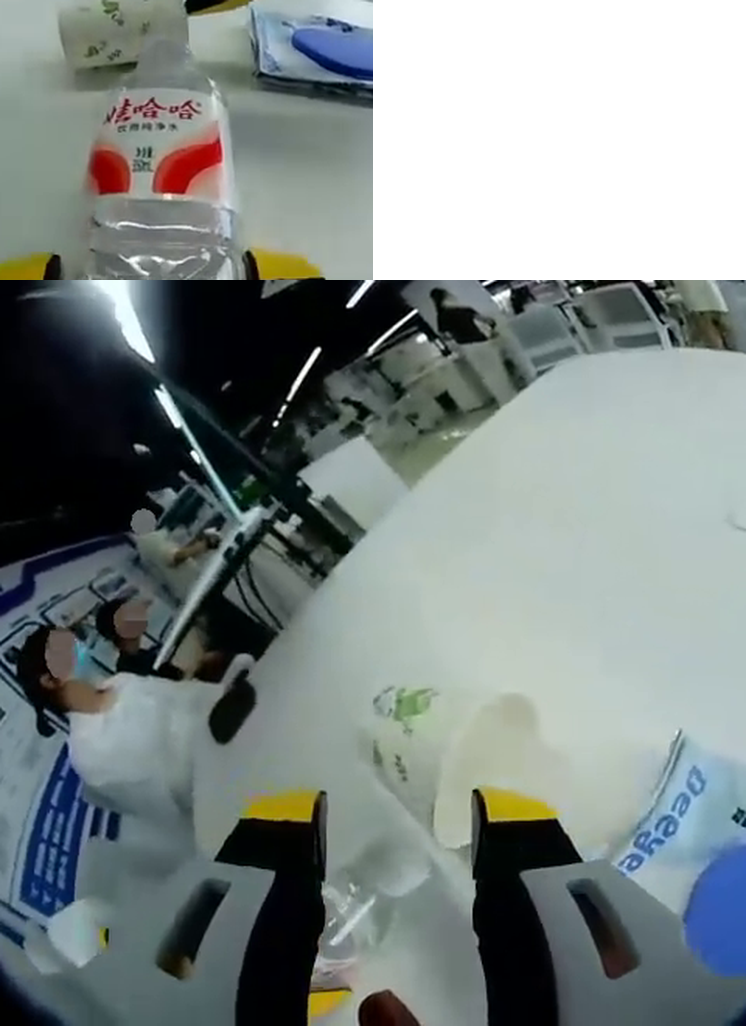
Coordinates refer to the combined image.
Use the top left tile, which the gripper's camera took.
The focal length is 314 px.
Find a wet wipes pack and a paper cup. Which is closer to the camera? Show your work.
Wet wipes pack: at (351, 54), depth ≈ 22.7 cm
Paper cup: at (119, 24), depth ≈ 19.0 cm
Comparison: 19.0 < 22.7
Closer: paper cup
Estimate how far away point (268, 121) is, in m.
0.187
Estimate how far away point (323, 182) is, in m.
0.150
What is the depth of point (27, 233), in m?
0.133
